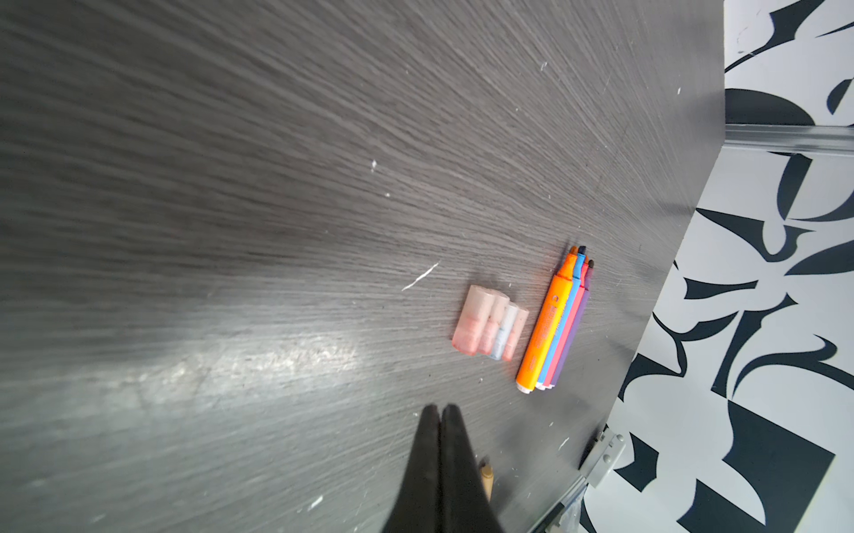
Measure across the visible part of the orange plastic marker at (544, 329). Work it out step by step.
Physical size ≈ 12.2 cm
Edges: (522, 391), (575, 247)
Size in pixels = √((575 - 522)² + (391 - 247)²) = 153 px
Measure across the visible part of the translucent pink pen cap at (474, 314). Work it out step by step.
Physical size ≈ 3.7 cm
Edges: (462, 352), (484, 288)
Size in pixels = √((484 - 462)² + (352 - 288)²) = 68 px
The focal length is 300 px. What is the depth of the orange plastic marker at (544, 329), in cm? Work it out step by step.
Distance = focal length · physical size / size in pixels = 300 · 12.2 / 153 = 23.9 cm
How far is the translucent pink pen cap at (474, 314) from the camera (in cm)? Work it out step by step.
Distance = focal length · physical size / size in pixels = 300 · 3.7 / 68 = 16.3 cm
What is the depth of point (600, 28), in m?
0.186
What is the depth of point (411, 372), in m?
0.164
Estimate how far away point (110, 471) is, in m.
0.088
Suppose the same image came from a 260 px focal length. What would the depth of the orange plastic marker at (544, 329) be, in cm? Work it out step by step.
Distance = focal length · physical size / size in pixels = 260 · 12.2 / 153 = 20.7 cm
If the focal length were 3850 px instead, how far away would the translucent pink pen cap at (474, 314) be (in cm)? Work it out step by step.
Distance = focal length · physical size / size in pixels = 3850 · 3.7 / 68 = 209.5 cm
